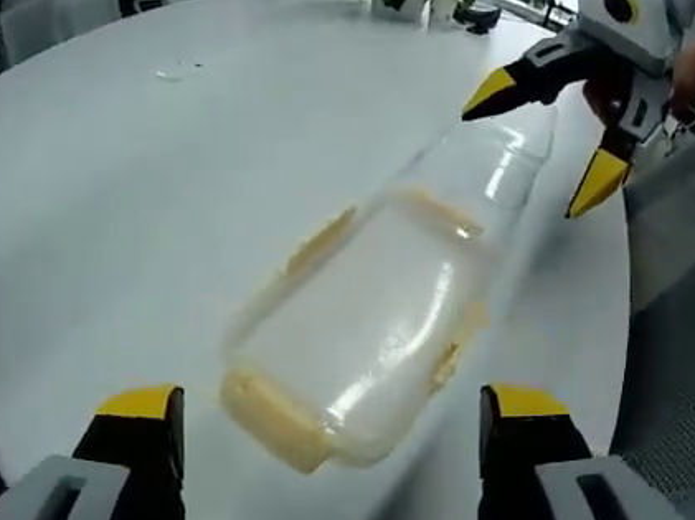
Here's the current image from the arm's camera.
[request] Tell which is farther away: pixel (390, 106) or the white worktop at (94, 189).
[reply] pixel (390, 106)
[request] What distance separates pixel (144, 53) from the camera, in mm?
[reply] 457
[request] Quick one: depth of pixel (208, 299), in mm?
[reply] 199
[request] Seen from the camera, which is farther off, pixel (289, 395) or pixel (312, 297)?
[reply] pixel (312, 297)
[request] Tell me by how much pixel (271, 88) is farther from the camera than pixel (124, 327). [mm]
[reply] 202
